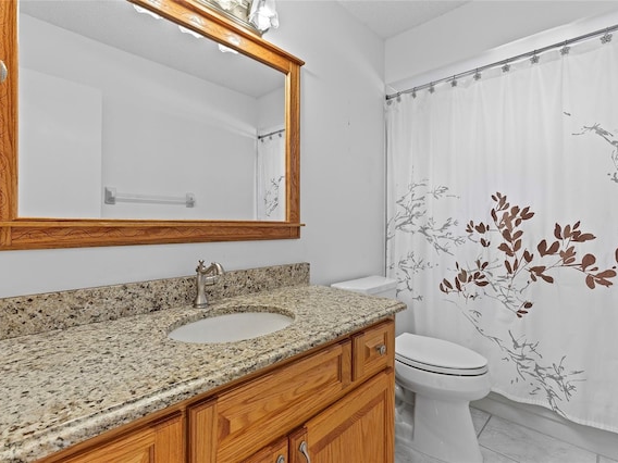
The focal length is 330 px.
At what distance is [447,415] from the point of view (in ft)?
5.14

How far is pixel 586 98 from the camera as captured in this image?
1.56 metres

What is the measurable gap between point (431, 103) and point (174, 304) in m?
1.88

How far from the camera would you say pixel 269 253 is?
1.53 meters

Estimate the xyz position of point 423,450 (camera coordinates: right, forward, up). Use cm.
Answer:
(57, 163, -109)

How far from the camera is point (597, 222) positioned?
1.53 meters

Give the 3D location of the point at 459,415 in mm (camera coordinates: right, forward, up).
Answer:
(715, 1554, -875)

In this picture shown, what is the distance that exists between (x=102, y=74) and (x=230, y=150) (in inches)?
19.7

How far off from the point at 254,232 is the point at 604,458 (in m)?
2.00

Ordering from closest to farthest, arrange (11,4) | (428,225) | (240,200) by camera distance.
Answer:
(11,4), (240,200), (428,225)

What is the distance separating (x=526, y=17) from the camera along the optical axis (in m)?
1.74

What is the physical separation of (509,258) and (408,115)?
1.08 meters

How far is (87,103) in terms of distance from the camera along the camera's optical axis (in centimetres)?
102

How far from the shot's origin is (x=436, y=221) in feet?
6.70

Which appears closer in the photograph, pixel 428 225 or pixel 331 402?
pixel 331 402

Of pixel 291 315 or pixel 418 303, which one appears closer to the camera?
pixel 291 315

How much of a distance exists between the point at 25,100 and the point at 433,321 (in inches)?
84.7

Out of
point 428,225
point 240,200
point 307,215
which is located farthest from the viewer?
point 428,225

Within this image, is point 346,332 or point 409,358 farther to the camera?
point 409,358

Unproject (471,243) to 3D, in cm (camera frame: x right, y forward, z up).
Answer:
(95, 191, -7)

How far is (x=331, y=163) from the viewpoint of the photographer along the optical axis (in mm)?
1848

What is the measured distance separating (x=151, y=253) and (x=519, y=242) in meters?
1.78

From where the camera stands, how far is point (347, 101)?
1.96 metres
